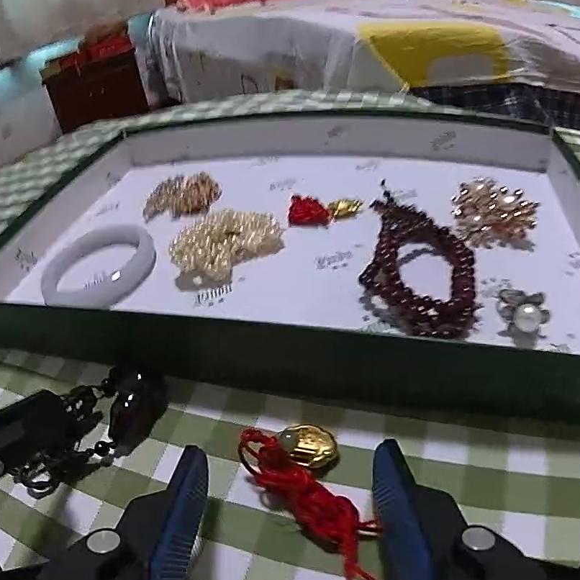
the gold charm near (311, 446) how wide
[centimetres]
1.5cm
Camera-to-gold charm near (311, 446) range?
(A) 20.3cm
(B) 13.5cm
B
